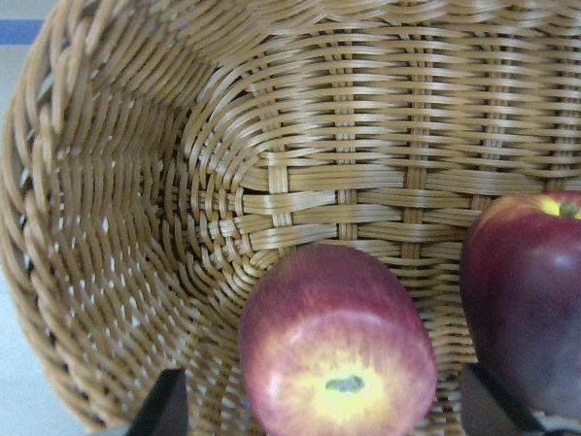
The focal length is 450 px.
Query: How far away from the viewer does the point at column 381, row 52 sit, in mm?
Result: 191 mm
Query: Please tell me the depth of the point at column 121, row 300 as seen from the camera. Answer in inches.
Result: 7.3 in
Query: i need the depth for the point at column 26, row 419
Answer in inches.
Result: 9.4 in
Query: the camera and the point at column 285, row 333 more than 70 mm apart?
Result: yes
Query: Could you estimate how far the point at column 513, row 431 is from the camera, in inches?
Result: 4.4 in
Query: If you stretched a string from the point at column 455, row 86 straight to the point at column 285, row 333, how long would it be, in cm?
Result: 12.8 cm
